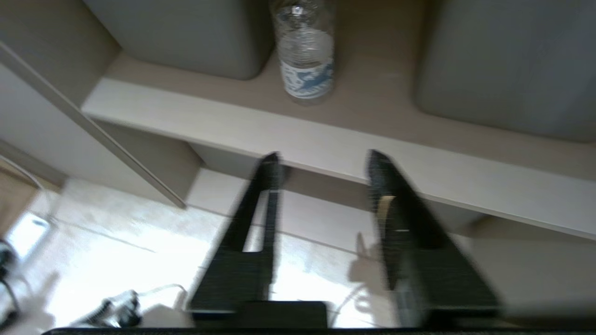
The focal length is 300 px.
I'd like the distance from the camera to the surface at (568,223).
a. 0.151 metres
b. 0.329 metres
b
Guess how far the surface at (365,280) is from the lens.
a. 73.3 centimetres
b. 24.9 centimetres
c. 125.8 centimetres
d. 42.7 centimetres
a
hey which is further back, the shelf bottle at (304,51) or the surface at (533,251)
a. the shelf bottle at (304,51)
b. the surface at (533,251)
b
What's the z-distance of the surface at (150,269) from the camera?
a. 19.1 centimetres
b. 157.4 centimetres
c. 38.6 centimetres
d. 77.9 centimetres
d
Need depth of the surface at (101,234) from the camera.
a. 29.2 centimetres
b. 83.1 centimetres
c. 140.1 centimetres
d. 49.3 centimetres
b
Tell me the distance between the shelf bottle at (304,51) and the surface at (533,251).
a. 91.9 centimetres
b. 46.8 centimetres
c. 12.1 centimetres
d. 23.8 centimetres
b
